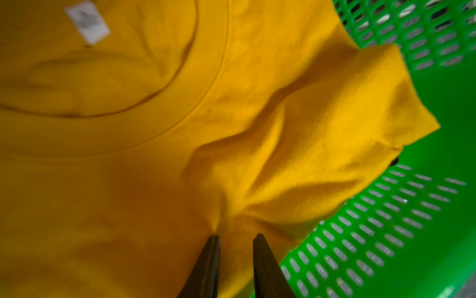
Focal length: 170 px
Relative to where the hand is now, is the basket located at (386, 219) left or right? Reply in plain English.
From the hand's current position, the basket located at (386, 219) is to the right.
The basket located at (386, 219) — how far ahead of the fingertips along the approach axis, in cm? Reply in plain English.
The approach-axis offset between the TCP and the basket located at (386, 219) is 1.0 cm.
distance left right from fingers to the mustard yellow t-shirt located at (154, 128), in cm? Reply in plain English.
The lateral offset of the mustard yellow t-shirt located at (154, 128) from the gripper fingertips is 5.2 cm to the left.
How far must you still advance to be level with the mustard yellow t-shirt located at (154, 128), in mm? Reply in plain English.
The gripper's remaining advance to be level with the mustard yellow t-shirt located at (154, 128) is 38 mm.
